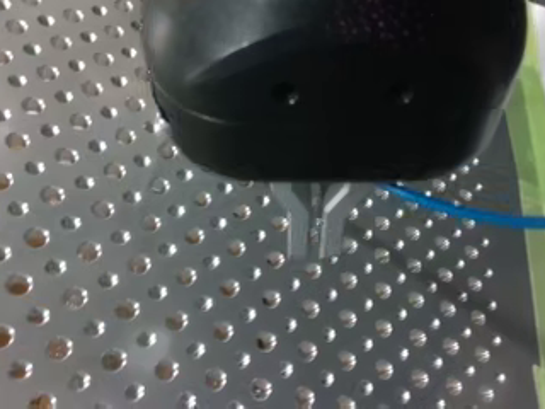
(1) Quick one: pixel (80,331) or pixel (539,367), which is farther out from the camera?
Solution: pixel (539,367)
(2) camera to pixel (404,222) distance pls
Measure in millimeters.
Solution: approx. 288 mm
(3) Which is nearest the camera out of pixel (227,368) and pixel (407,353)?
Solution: pixel (227,368)
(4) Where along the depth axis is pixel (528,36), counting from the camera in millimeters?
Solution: approx. 440 mm
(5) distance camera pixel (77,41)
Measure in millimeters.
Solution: approx. 255 mm
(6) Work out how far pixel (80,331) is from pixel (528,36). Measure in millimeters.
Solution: approx. 423 mm
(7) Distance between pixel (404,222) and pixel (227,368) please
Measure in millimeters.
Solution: approx. 134 mm
